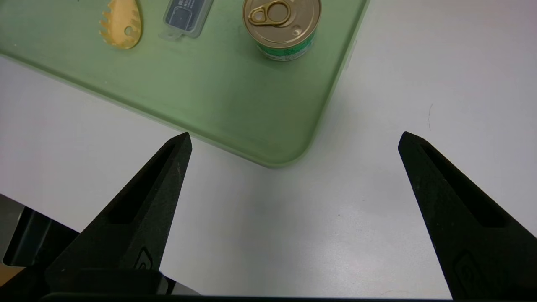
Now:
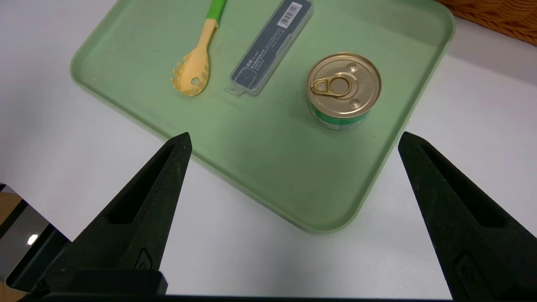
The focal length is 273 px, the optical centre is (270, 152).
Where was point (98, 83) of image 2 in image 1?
[21, 49]
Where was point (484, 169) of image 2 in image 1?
[430, 79]
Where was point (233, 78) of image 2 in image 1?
[167, 21]
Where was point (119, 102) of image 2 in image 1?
[52, 68]
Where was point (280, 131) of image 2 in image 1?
[227, 71]
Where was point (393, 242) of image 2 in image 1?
[349, 163]
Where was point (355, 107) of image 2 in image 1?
[297, 33]
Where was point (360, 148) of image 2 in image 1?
[309, 76]
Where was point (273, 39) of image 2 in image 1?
out of view
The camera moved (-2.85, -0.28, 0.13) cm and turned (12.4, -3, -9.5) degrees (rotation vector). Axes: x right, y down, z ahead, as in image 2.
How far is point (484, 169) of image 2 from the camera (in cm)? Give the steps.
Match in image 1: (430, 79)
Lens distortion: small
Corrected for the turn = (430, 79) rotated by (-12.4, 3, 9.5) degrees = (451, 167)
Shift in x = 451 - 484 = -33 px
Pixels from centre = 451 - 270 = 181 px
Depth = (focal length * move right - pixels from centre * move ahead) / shift = (273 * (-2.85) - 181 * 0.13) / (-33) = (-778.05 - 23.53) / (-33) = -801.58 / (-33) = 24.3 cm
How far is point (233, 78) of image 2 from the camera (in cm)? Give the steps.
Match in image 1: (167, 21)
Lens distortion: small
Corrected for the turn = (167, 21) rotated by (-12.4, 3, 9.5) degrees = (206, 77)
Shift in x = 206 - 233 = -27 px
Pixels from centre = 206 - 270 = -64 px
Depth = (focal length * move right - pixels from centre * move ahead) / shift = (273 * (-2.85) - (-64) * 0.13) / (-27) = (-778.05 - (-8.32)) / (-27) = -769.73 / (-27) = 28.5 cm
